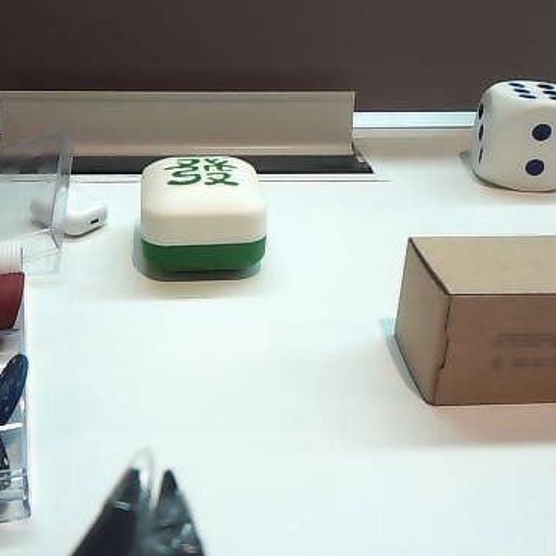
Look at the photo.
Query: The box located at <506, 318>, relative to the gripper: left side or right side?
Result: right
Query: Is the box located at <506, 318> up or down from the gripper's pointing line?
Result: down
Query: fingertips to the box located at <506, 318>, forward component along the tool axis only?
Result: ~21.1 cm
